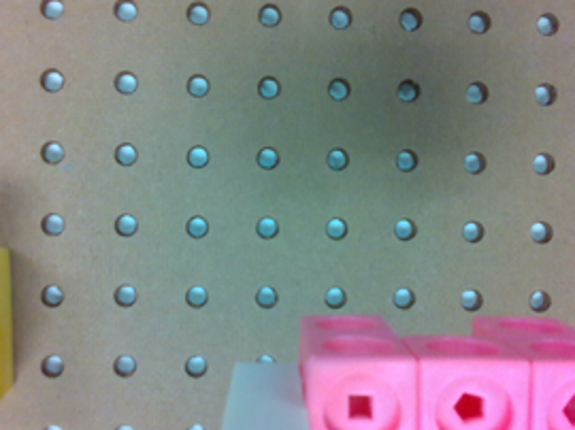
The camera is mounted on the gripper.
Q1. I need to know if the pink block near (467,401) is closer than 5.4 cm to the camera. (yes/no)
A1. No.

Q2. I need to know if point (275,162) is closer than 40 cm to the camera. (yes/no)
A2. Yes.

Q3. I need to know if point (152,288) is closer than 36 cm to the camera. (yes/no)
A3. Yes.

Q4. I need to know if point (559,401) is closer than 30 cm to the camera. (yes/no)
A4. Yes.

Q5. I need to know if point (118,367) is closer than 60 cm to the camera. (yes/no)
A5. Yes.

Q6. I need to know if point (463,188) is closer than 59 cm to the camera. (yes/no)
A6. Yes.

